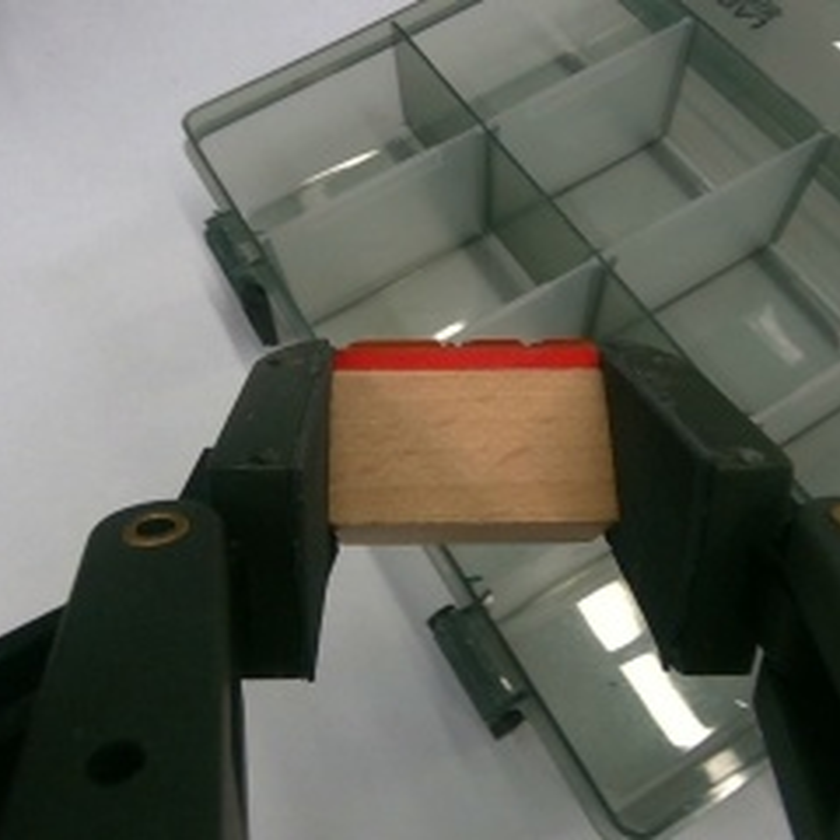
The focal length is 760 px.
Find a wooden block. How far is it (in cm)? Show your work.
Position in the image: (470, 453)
Edge pixels: (470, 345), (474, 537)
Size in the image = √((474 − 470)² + (537 − 345)²) = 192 px
True size ≈ 2.4 cm
Distance = focal length × true size ÷ size in the image = 760 × 2.4 ÷ 192 = 9.5 cm
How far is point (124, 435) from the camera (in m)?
0.209
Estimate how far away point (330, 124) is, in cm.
22.2
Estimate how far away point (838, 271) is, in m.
0.206
